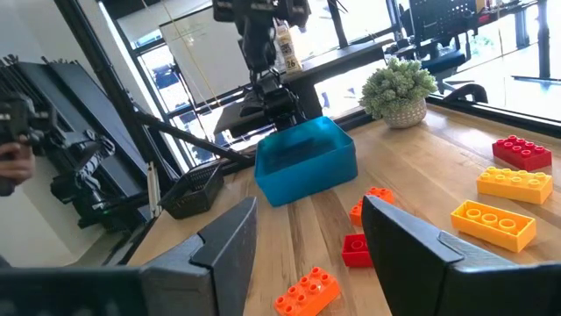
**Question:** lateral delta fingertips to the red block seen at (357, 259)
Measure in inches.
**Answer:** Approximately 2.6 in right.

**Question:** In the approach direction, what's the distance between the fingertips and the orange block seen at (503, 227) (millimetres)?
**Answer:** 136 mm or so.

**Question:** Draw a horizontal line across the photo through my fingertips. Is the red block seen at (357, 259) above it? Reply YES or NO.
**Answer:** NO.

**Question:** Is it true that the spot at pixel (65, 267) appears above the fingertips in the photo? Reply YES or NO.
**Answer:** NO.

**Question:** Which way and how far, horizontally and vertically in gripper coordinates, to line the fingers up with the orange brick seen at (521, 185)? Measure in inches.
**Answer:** You'd move 9.9 in right and 3.3 in down.

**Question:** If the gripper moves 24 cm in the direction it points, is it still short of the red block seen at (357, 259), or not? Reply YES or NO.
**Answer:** NO.

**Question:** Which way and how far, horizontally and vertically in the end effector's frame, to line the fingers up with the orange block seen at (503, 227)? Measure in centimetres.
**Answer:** It's 19.9 cm right and 10.2 cm down.

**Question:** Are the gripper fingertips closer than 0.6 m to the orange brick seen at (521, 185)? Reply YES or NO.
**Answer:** YES.

